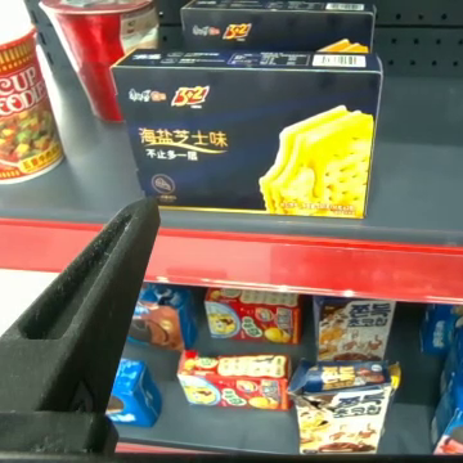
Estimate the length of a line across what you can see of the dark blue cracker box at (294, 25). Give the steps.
Real size ≈ 16.9 cm
Endpoints: (183, 24), (373, 27)
Apparent size = √((373 − 183)² + (27 − 24)²) = 190 px
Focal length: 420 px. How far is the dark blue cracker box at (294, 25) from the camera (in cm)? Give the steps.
Distance from the camera = focal length × real size ÷ apparent size = 420 × 16.9 ÷ 190 = 37.4 cm
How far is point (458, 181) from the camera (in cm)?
35.2
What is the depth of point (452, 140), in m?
0.408
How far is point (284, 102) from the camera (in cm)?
27.2
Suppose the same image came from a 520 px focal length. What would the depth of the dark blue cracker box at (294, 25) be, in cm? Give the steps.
Distance from the camera = focal length × real size ÷ apparent size = 520 × 16.9 ÷ 190 = 46.3 cm
